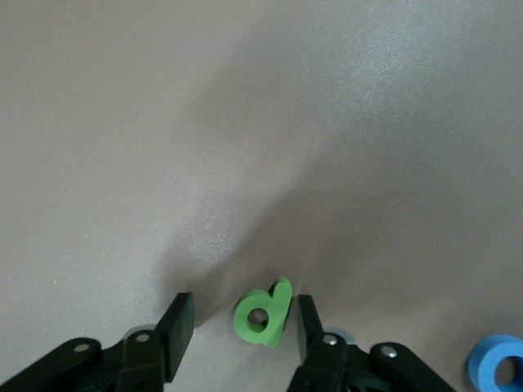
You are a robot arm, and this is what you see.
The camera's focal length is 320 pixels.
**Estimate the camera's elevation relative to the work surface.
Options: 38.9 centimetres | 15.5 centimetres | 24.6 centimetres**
15.5 centimetres

